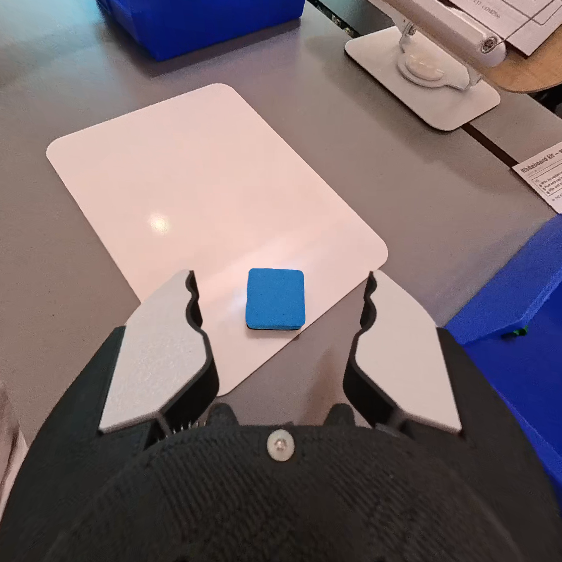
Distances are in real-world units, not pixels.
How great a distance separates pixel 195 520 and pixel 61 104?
0.416 meters

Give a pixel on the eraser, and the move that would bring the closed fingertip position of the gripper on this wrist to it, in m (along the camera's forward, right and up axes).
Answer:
(275, 299), offset (0.053, -0.005, -0.023)

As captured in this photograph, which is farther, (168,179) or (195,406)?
(168,179)

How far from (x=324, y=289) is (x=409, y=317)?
0.457 feet

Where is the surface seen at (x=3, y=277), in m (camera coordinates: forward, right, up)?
(0.200, -0.236, 0.003)

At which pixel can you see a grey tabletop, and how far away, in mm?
(395, 188), 287 mm

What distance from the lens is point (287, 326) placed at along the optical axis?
193mm

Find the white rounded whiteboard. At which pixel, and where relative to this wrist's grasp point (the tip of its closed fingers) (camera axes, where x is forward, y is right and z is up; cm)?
(197,188), offset (10.9, -9.0, 9.2)

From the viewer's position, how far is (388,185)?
0.287 m

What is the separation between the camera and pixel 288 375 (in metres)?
0.198

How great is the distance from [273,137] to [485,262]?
0.940ft

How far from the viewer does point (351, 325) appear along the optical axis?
0.722ft

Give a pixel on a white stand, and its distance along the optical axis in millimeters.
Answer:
(422, 79), 359 millimeters

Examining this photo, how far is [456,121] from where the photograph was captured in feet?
1.113

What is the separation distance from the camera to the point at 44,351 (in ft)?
0.606

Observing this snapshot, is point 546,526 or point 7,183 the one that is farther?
point 7,183

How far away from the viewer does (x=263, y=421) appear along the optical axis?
184 millimetres

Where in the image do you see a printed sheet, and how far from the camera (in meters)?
(544,185), 0.316 meters

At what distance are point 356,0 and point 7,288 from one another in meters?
0.690

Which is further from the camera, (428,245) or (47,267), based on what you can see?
(428,245)

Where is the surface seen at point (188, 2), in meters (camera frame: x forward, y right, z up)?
(0.287, -0.112, 0.340)

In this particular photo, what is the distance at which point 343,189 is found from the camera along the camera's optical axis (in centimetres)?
27.7
